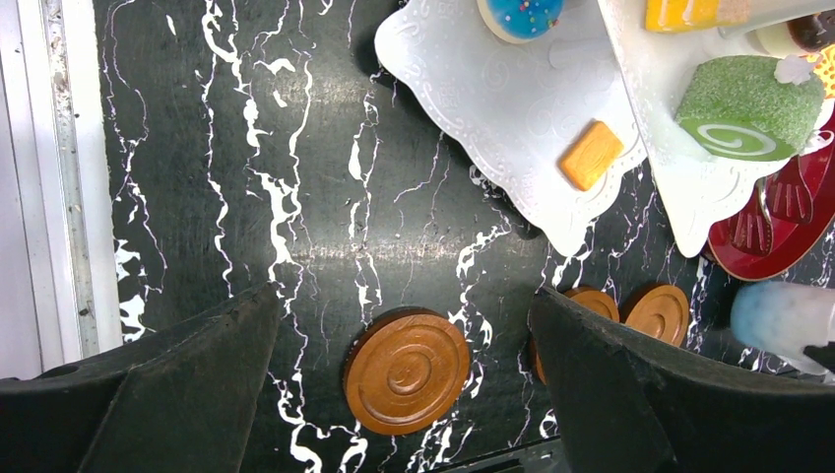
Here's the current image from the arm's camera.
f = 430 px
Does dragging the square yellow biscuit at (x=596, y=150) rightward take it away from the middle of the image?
yes

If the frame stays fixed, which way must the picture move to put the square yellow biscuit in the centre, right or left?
left

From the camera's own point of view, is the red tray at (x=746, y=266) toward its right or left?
right

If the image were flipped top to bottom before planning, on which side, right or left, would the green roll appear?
right

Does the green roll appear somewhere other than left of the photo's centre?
yes

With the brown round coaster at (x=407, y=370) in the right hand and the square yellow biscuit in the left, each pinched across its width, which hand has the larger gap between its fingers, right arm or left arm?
right arm

